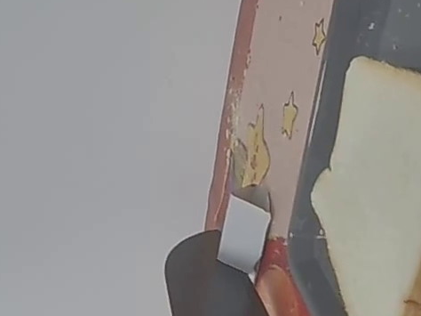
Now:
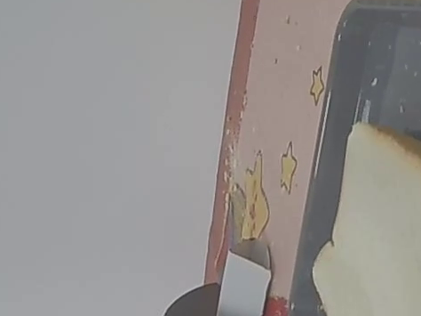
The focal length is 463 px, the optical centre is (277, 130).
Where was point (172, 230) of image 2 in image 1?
[174, 188]
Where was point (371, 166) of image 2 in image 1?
[366, 90]
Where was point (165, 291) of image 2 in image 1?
[165, 247]
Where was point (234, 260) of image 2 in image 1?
[235, 204]
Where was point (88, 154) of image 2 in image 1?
[94, 111]
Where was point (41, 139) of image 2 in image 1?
[49, 95]
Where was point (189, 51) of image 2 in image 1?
[195, 12]
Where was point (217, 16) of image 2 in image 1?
out of view
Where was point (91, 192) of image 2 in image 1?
[96, 148]
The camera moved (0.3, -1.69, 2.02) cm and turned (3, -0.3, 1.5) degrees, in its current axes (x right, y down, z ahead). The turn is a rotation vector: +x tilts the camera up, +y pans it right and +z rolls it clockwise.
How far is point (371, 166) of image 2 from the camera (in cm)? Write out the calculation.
In image 1: (366, 90)
Lens distortion: small
Corrected for the turn = (366, 90) rotated by (-3, 0.3, -1.5) degrees = (367, 112)
Parallax in y = 112 - 166 = -54 px
Pixels from centre = 112 - 130 = -18 px
Depth = (focal length · move down - pixels from centre · move ahead) / parallax = (463 · (-1.69) - (-18) · 2.02) / (-54) = (-782.47 - (-36.36)) / (-54) = -746.11 / (-54) = 13.8 cm
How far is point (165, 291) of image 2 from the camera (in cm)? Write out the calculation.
In image 1: (165, 247)
Lens distortion: too large to triangulate
Estimated depth ≈ 60.2 cm
